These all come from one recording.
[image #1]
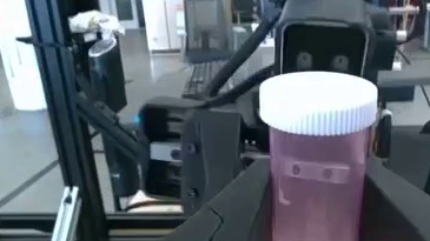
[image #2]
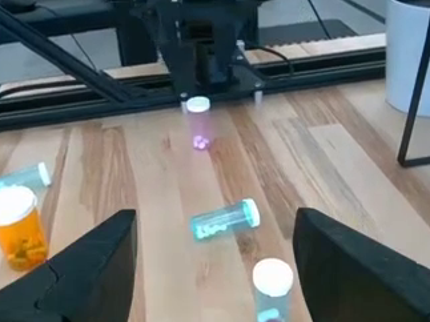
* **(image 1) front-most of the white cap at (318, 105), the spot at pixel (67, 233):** The white cap at (318, 105).
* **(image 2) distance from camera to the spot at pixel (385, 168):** 19.2 inches.
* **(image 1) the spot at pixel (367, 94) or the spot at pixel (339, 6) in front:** The spot at pixel (367, 94).
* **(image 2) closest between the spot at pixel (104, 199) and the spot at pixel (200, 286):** The spot at pixel (200, 286).
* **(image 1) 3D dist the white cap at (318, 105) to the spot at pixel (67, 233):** 20.8 inches.
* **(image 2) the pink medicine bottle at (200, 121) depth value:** 20.2 inches.
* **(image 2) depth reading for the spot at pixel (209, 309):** 13.6 inches.
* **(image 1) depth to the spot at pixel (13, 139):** 142.7 inches.
